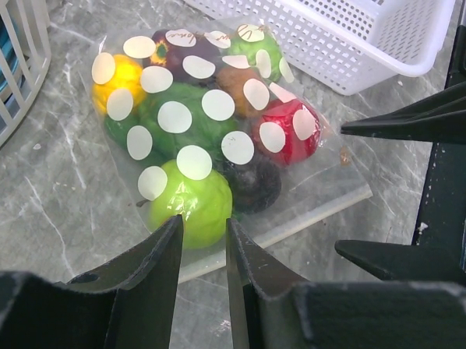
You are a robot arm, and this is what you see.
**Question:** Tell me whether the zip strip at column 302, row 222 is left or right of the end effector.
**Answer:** right

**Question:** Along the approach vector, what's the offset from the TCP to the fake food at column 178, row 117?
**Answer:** 12.6 cm

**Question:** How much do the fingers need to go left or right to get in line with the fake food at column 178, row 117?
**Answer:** left: 2.7 cm

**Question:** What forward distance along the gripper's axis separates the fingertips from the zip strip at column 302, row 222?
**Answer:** 11.1 cm

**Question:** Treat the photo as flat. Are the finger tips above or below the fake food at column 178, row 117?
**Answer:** below

